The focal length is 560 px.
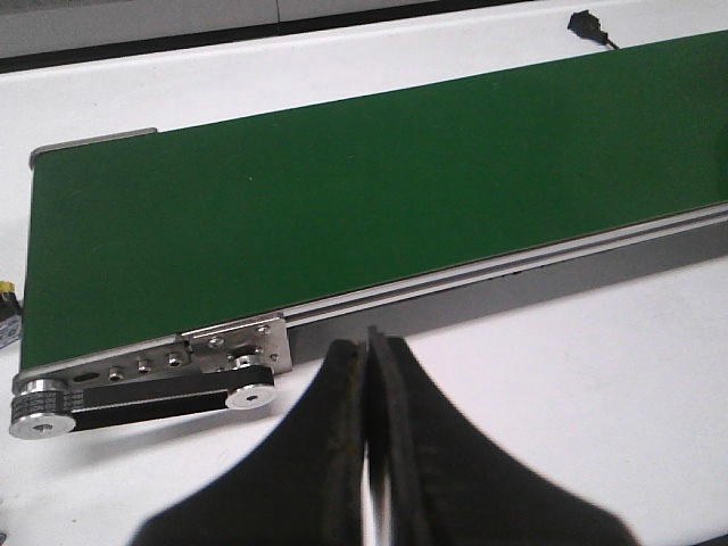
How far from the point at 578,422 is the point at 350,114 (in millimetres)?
243

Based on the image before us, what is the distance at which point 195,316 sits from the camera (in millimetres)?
291

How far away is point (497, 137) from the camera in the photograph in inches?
14.60

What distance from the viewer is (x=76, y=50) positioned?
1.710 ft

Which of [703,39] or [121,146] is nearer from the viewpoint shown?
[121,146]

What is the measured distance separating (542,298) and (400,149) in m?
0.140

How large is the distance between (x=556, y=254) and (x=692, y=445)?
13.6 centimetres

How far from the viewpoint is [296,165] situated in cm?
35.4

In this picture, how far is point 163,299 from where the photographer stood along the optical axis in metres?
0.297

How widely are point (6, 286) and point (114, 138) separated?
111mm

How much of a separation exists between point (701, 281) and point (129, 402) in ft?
1.223

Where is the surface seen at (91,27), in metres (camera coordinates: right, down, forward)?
(-0.247, -0.199, 0.508)

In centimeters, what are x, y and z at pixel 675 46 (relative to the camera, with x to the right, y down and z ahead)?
(23.8, -15.5, 43.1)

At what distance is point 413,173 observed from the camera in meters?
0.351

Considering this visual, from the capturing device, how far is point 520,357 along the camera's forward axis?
35.8 centimetres

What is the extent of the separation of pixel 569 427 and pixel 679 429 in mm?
65

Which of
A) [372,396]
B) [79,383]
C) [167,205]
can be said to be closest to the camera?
[372,396]

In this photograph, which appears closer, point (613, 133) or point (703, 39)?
point (613, 133)

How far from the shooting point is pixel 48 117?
47.6cm

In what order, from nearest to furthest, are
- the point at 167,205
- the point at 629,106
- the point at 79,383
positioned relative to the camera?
the point at 79,383
the point at 167,205
the point at 629,106

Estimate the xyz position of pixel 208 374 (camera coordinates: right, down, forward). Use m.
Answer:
(-0.082, 0.067, 0.294)

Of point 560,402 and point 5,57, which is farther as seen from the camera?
point 5,57

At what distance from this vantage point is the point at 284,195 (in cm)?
34.0
